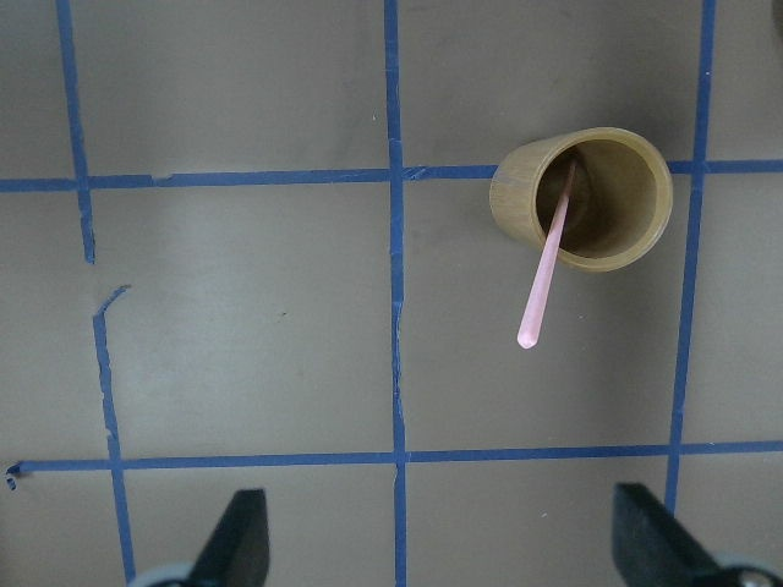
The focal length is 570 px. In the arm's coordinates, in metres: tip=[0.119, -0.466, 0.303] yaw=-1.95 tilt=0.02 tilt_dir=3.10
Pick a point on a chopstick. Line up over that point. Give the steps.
Chopstick: at (545, 262)
Going straight down, the gripper lands at: (406, 314)
Offset right in the image: about 0.071 m
Offset up in the image: about 0.053 m
Image right, in the arm's axes = (cos(yaw), sin(yaw)) = (cos(-1.95), sin(-1.95)) = (-0.370, -0.929)
Image up, in the arm's axes = (-sin(yaw), cos(yaw)) = (0.929, -0.370)
Move = offset right * image right + offset up * image up = 0.071 * (-0.370, -0.929) + 0.053 * (0.929, -0.370) = (0.023, -0.086) m
Goal = tip + move = (0.119, -0.466) + (0.023, -0.086) = (0.142, -0.552) m
Distance to move = sqrt(0.023^2 + (-0.086)^2) = 0.089 m
Lined up already (within 0.02 m)? 0.089 >= 0.02, so no
